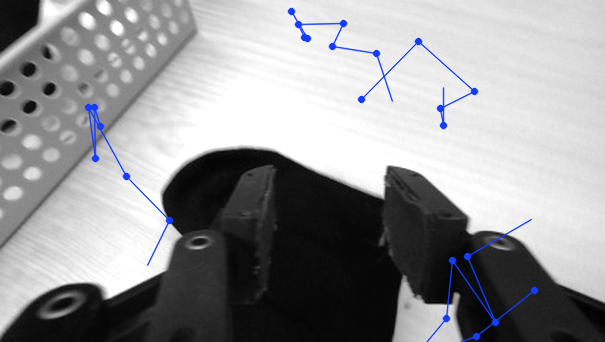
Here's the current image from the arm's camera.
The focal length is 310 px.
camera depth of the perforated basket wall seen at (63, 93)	19.0 cm
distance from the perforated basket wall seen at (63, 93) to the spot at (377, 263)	21.7 cm
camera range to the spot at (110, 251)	19.1 cm
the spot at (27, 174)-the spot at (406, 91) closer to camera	the spot at (27, 174)
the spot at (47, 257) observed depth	19.0 cm
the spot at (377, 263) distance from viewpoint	18.1 cm
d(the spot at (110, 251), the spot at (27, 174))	6.9 cm
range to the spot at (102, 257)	19.0 cm
